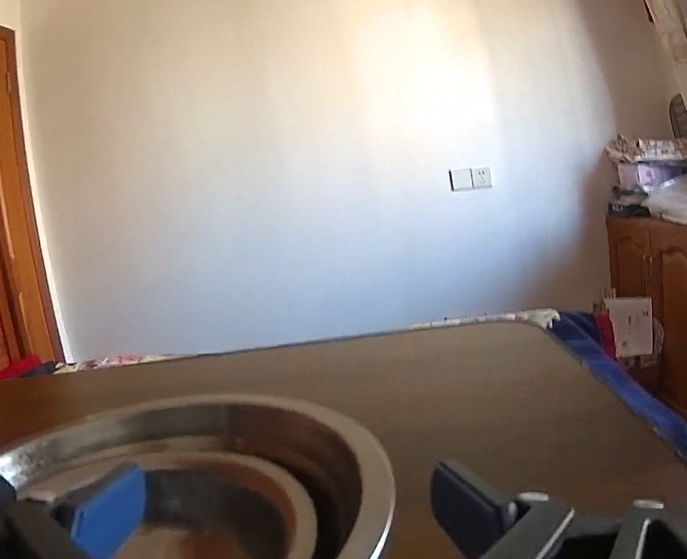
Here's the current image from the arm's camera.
Distance of the spot at pixel (542, 93) from the lens?
A. 2.0 metres
B. 1.4 metres
A
Pick the nearer of the spot at pixel (386, 409) and the spot at pixel (448, 159).
A. the spot at pixel (448, 159)
B. the spot at pixel (386, 409)
B
distance from camera to the spot at pixel (402, 128)?
A. 3.4 metres
B. 2.0 metres
B
How much distance separates the camera from the spot at pixel (81, 415)?
A. 0.7 metres
B. 0.2 metres
C. 0.1 metres
D. 0.4 metres
D
distance from camera to the spot at pixel (409, 270)?
A. 1.5 metres
B. 2.1 metres
B
Let me check the distance from the spot at pixel (379, 54) to the spot at pixel (448, 159).
A. 4.4 metres
B. 0.5 metres
C. 2.1 metres
D. 1.0 metres
B
Tell me the distance between the camera and the spot at pixel (379, 54).
A. 0.3 metres
B. 1.1 metres
C. 2.0 metres
D. 0.6 metres
C
The spot at pixel (409, 270) is how far from the spot at pixel (386, 409)?
A. 1.8 metres
B. 3.6 metres
A
